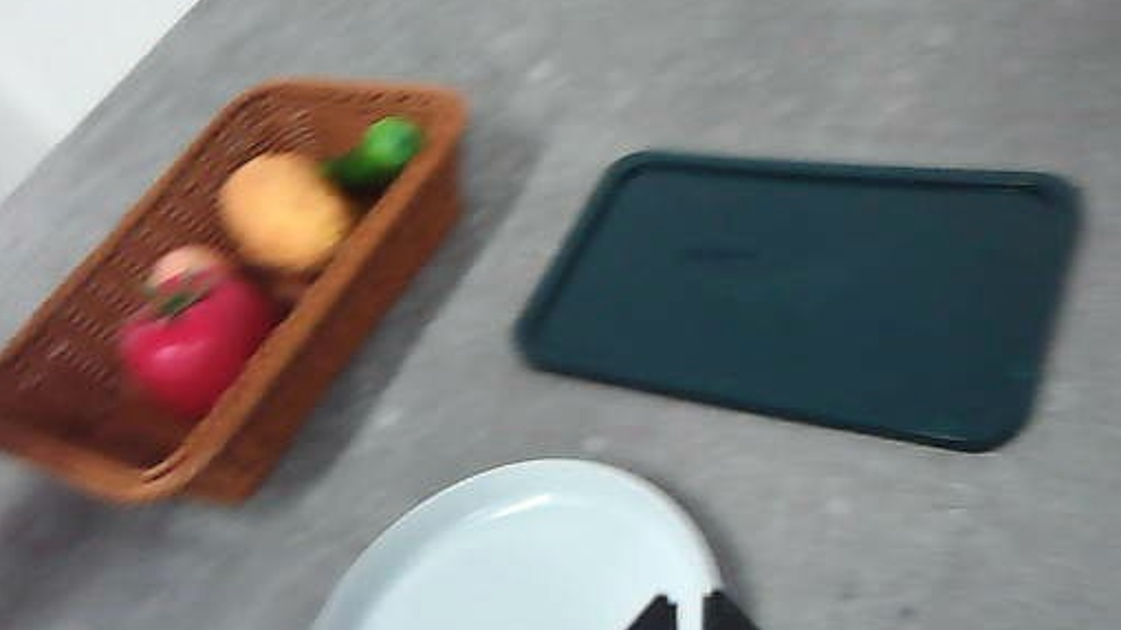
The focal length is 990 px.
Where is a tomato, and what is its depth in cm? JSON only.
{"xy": [186, 346], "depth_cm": 51.1}
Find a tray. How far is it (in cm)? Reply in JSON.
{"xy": [879, 300], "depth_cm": 47.6}
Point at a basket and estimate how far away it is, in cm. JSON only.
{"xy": [53, 402], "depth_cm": 57.3}
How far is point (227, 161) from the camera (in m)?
0.638
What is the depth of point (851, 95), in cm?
57.8
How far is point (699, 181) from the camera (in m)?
0.567
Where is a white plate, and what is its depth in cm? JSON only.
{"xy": [483, 604], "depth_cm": 43.9}
